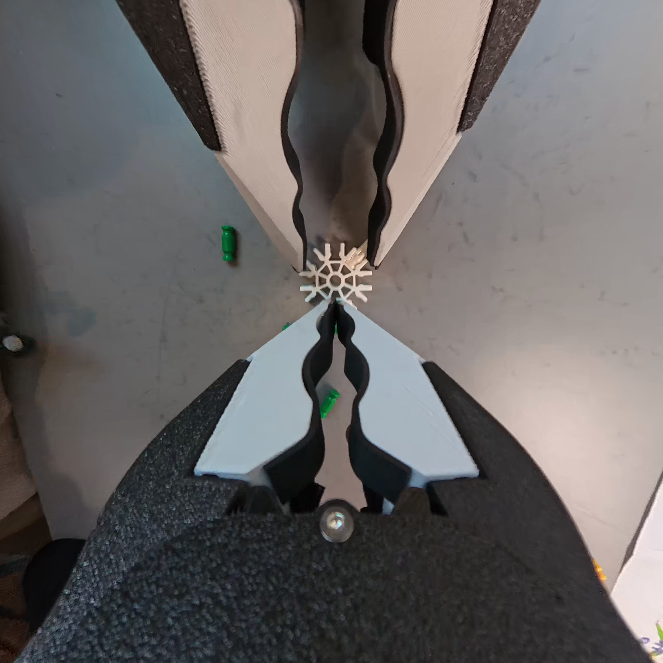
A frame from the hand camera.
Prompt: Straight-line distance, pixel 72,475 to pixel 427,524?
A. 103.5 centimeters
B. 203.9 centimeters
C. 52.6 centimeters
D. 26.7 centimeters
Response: D.

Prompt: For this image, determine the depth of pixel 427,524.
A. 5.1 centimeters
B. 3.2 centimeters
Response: A.

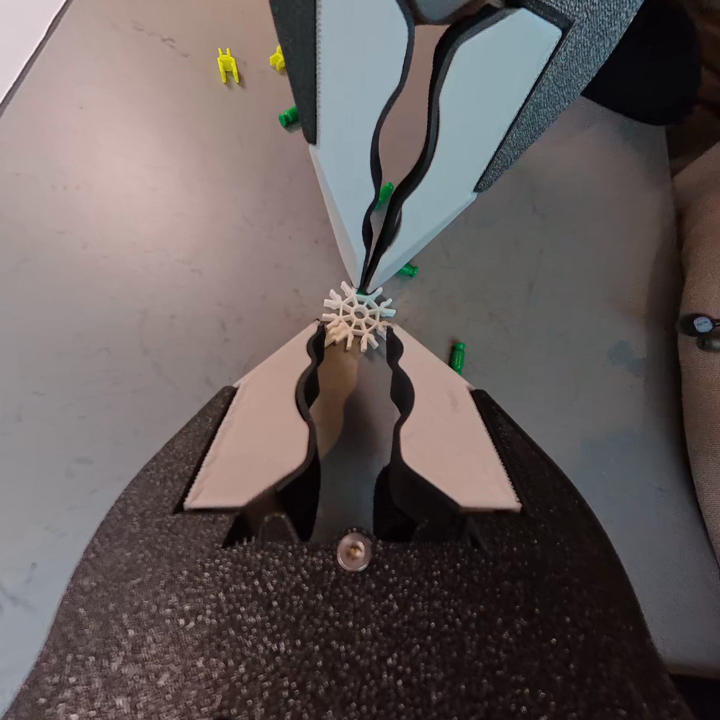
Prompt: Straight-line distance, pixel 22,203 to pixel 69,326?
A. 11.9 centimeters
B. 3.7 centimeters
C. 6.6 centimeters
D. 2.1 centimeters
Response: C.

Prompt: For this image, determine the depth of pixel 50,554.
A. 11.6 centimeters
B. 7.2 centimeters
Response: A.

